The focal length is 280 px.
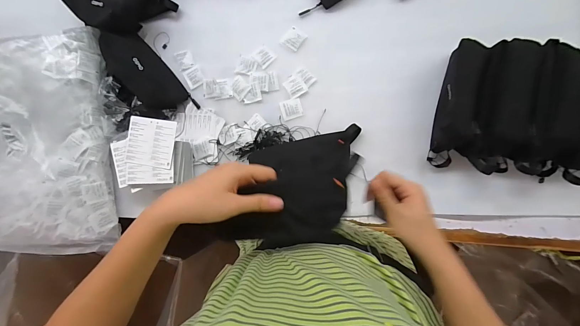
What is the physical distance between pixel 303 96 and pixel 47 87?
0.505 metres

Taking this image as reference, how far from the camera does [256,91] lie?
57.9 cm

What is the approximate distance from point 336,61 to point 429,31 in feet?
0.601

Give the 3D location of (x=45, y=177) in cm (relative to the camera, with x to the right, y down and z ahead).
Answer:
(-47.3, 2.7, 54.6)

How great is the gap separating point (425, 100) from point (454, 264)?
0.315 metres

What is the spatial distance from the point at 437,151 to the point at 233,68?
43.2cm

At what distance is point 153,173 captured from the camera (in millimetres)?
537

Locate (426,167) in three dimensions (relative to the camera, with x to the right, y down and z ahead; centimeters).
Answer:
(25.5, 0.8, 52.9)

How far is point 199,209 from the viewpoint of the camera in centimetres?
29.5

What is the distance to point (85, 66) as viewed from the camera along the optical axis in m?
0.576

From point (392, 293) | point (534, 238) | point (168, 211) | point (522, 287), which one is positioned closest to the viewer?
point (168, 211)

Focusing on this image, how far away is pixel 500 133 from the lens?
436mm

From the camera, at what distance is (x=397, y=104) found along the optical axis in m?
0.540

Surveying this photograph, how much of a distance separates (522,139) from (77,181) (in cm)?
77.4

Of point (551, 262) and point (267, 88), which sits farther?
point (551, 262)

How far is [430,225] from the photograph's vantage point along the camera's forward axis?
0.352m

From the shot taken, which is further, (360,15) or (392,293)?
(360,15)

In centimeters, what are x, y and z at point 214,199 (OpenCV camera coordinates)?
(-8.0, 3.9, 29.9)

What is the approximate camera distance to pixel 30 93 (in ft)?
1.925

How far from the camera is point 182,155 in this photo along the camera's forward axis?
0.554m

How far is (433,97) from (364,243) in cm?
31.5

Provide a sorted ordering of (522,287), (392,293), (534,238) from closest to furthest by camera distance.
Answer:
1. (392,293)
2. (534,238)
3. (522,287)

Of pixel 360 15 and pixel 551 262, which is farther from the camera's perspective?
pixel 551 262
